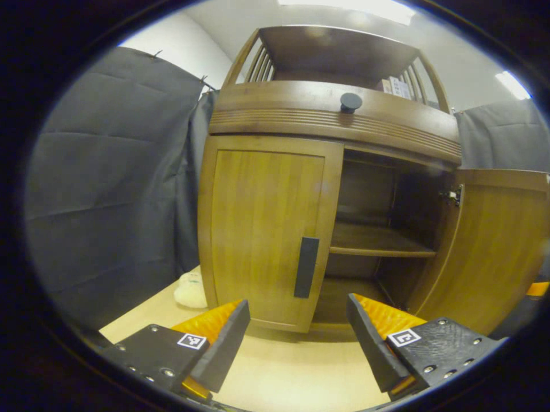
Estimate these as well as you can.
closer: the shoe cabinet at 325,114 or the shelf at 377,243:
the shoe cabinet
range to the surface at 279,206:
342 mm
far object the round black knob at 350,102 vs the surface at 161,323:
the surface at 161,323
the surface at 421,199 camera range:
412 mm
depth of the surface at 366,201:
662 mm
